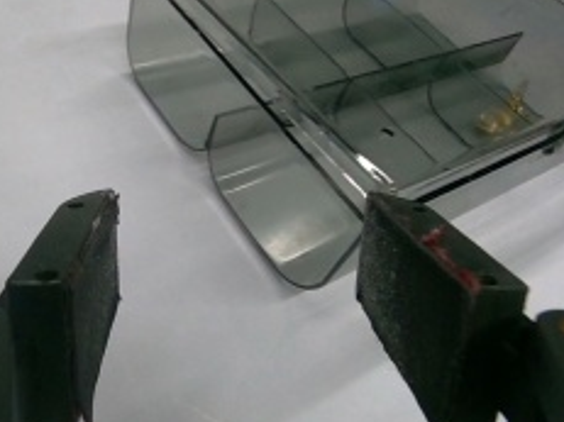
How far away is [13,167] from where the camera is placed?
162 millimetres

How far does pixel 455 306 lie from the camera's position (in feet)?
0.252

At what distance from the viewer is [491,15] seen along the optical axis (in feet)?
0.918

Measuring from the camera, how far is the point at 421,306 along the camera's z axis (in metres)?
0.085

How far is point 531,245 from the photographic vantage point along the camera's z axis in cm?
22.5

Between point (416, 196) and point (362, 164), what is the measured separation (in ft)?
0.050

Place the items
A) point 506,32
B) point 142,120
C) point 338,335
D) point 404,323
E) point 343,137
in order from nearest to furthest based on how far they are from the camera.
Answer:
point 404,323
point 343,137
point 338,335
point 142,120
point 506,32

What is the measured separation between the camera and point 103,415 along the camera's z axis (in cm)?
12.8

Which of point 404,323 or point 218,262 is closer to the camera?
point 404,323

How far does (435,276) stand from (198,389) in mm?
84

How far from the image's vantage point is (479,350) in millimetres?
76

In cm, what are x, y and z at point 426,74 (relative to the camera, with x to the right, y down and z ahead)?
(6.1, -5.9, 24.3)

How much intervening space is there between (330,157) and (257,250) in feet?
0.159

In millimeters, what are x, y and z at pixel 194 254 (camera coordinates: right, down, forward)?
(-28, 14, 167)

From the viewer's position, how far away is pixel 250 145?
159mm

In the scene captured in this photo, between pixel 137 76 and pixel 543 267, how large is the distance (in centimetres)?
17.1

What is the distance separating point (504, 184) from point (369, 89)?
61 mm

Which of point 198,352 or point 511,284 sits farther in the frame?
point 198,352

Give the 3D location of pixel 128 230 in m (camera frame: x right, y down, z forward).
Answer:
(-0.049, 0.006, 0.163)

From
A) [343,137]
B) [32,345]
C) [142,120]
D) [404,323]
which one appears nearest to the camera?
[32,345]

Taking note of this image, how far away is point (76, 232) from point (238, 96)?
92mm

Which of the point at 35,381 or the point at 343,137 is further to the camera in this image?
the point at 343,137

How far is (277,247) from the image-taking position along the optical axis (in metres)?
0.174
